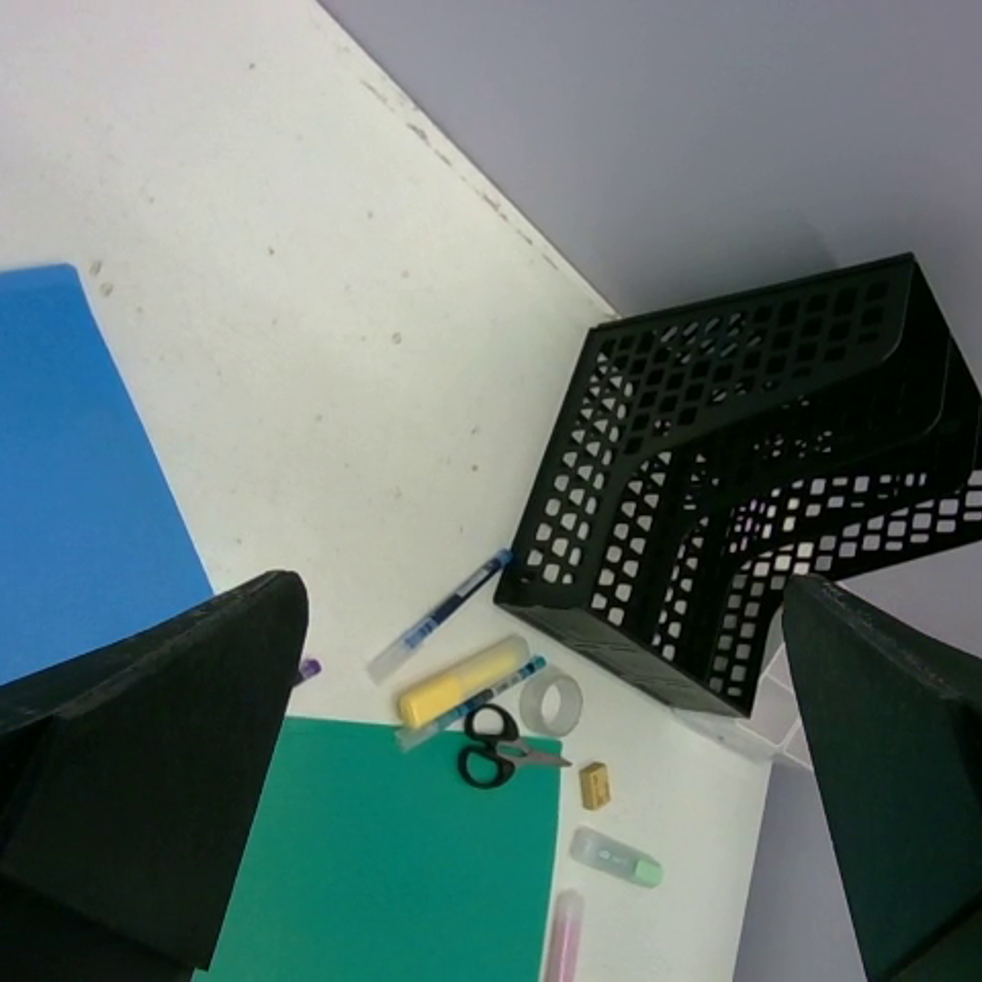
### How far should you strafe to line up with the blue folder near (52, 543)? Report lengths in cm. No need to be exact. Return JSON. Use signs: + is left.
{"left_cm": 24}

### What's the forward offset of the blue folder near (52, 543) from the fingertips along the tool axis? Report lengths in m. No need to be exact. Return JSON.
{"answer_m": 0.14}

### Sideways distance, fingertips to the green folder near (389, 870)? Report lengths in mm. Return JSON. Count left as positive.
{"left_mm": 112}

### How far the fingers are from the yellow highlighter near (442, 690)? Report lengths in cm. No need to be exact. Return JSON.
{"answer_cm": 41}

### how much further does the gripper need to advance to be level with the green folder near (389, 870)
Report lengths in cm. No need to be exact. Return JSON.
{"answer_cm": 6}

